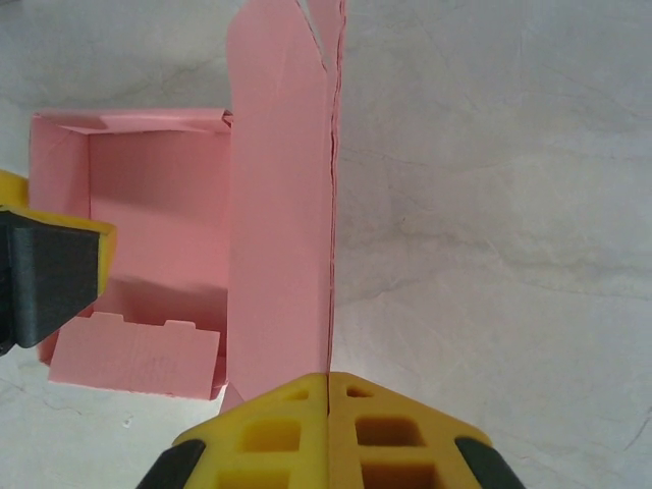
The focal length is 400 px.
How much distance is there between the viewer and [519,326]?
230mm

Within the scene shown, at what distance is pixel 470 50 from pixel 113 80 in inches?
8.76

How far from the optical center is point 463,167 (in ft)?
0.746

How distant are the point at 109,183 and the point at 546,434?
31.1cm

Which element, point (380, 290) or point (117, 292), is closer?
point (380, 290)

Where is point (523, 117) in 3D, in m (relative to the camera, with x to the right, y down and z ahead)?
(0.111, -0.071, 0.219)

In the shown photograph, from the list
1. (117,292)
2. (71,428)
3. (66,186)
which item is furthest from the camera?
(71,428)

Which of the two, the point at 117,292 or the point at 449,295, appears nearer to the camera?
the point at 449,295

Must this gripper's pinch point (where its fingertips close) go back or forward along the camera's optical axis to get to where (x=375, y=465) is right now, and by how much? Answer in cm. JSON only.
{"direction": "back", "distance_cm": 3.5}

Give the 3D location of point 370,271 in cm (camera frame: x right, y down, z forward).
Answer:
(3.0, 1.5, 24.3)

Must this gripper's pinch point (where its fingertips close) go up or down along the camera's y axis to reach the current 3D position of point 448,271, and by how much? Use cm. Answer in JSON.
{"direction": "up", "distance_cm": 2.0}

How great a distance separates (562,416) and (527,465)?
37 mm

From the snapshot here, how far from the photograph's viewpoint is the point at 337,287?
247 mm

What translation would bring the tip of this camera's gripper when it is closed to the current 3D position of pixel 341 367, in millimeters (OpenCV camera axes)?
(11, 41, 159)

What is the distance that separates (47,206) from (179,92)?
0.105 metres

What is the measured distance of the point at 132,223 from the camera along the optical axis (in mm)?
260

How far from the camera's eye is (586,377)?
22.7 cm

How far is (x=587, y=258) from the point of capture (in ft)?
0.723

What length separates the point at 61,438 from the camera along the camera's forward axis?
29.7 centimetres

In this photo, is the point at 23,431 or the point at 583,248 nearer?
the point at 583,248

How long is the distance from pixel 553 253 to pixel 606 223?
0.031 m

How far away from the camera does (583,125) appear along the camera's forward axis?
0.703 ft

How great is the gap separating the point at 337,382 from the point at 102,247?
0.508 ft

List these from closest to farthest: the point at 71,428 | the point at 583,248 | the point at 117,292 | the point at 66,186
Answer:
the point at 583,248 < the point at 66,186 < the point at 117,292 < the point at 71,428

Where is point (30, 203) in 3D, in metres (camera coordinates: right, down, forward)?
(-0.164, -0.024, 0.223)

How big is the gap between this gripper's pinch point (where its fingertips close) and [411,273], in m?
0.156

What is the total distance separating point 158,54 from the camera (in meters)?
0.253
